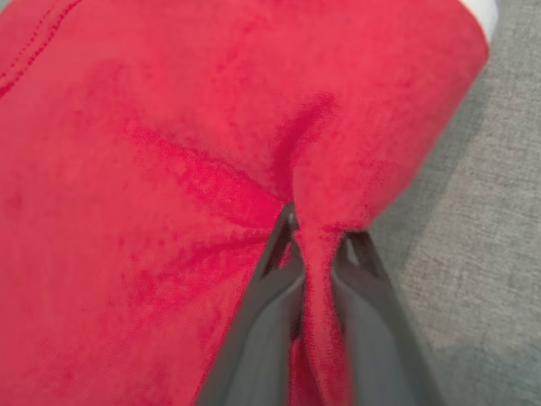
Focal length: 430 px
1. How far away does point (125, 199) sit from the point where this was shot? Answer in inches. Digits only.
5.5
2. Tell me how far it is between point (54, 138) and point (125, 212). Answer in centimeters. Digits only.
4.5
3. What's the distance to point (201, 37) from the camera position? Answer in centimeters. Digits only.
13.7
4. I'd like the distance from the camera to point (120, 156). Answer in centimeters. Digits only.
14.4
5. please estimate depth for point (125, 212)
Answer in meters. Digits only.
0.138
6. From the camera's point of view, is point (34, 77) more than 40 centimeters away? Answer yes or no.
No
